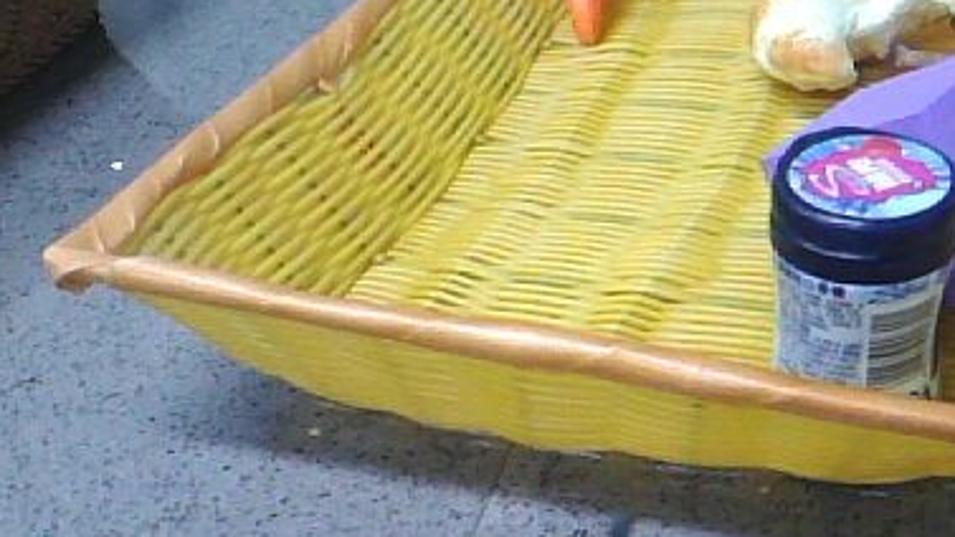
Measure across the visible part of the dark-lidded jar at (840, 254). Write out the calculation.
True size ~ 4.4 cm
Opposite edges: (773, 243), (948, 272)
Size in the image = sqrt((948 - 773)**2 + (272 - 243)**2) = 177 px
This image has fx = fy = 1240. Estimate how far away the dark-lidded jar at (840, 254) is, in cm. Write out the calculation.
Depth = focal length * true size / size in the image = 1240 * 4.4 / 177 = 30.8 cm
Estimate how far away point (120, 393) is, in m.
0.402
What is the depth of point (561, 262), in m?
0.436
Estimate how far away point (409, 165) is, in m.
0.473
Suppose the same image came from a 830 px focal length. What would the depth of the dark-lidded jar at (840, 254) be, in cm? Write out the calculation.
Depth = focal length * true size / size in the image = 830 * 4.4 / 177 = 20.6 cm
